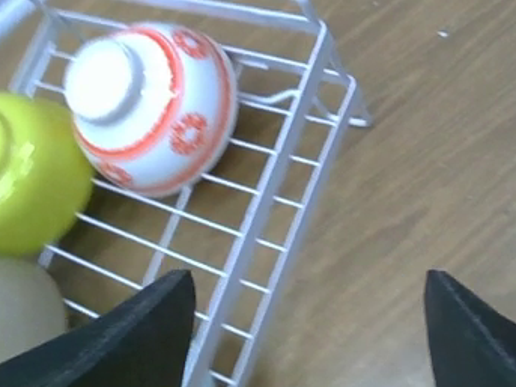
Is the lime-green bowl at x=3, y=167 positioned less than 70 centimetres from the arm's fingertips? Return a boolean. Answer: true
